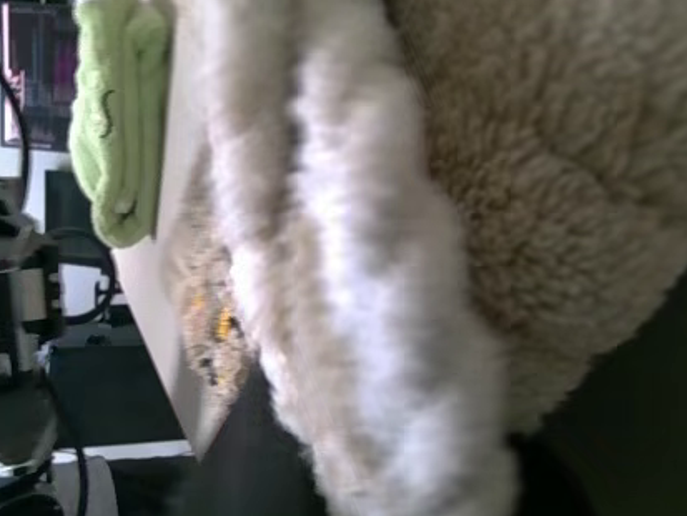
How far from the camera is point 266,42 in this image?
0.061m

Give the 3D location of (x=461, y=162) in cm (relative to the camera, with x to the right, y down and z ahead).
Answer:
(1.1, -0.9, 6.3)

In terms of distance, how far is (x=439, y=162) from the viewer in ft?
0.208

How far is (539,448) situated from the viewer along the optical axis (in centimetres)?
6.5

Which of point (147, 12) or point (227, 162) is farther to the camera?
point (147, 12)

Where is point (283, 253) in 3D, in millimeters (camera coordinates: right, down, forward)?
(-6, 0, 61)

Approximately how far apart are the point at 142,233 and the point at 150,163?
1.62 inches

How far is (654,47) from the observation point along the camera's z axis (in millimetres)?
59

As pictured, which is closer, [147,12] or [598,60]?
[598,60]

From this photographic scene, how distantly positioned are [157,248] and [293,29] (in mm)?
317

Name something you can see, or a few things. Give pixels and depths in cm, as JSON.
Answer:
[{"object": "white edging", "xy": [380, 395], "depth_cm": 5.6}]

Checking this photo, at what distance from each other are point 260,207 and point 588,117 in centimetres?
3.1

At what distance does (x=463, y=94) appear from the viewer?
6.5cm

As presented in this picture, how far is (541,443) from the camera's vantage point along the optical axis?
0.066 meters

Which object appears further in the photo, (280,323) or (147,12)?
(147,12)

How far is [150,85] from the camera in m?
0.349

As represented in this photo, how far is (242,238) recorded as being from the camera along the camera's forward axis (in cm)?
6.4
